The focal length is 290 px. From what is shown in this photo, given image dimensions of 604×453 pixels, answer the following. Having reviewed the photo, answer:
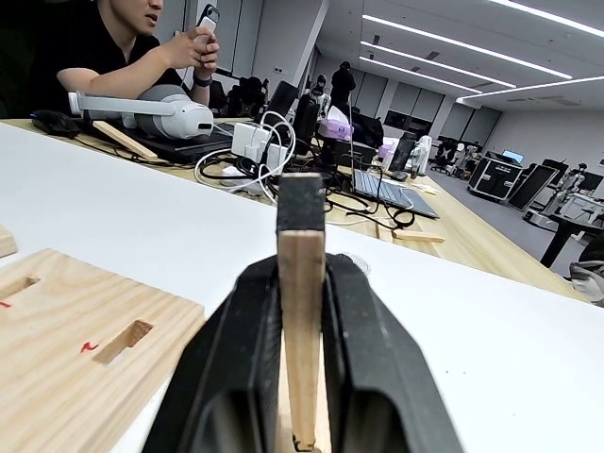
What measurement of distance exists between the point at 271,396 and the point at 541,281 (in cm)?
69.2

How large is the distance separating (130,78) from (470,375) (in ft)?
3.117

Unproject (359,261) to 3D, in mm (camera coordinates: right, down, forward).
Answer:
(83, 28, 409)

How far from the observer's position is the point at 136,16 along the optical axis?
2.708ft

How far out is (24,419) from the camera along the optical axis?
12.3cm

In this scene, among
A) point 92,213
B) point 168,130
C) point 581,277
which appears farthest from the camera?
point 581,277

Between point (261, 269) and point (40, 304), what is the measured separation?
0.600 feet

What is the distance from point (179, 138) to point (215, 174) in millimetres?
125

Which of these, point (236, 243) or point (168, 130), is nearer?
point (236, 243)

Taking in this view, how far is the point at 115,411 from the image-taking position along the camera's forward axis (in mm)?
138

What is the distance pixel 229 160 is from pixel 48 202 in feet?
1.112

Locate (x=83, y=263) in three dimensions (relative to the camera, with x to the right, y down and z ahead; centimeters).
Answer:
(-16.9, 1.7, 22.2)

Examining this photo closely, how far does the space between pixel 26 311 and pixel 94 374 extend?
0.067 meters

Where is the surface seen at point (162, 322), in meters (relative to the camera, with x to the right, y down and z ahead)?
(-0.093, 0.053, 0.192)

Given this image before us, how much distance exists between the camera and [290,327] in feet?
0.288

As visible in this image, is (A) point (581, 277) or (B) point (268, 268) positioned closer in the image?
(B) point (268, 268)

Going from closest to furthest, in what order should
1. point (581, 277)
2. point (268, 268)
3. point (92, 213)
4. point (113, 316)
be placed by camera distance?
point (268, 268)
point (113, 316)
point (92, 213)
point (581, 277)

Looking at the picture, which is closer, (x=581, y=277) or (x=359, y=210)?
(x=359, y=210)

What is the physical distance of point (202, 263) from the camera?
1.009 feet

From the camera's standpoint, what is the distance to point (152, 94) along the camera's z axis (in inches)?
24.13

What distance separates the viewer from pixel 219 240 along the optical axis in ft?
1.186

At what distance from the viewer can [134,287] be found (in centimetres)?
21.4

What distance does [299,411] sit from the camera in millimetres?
118
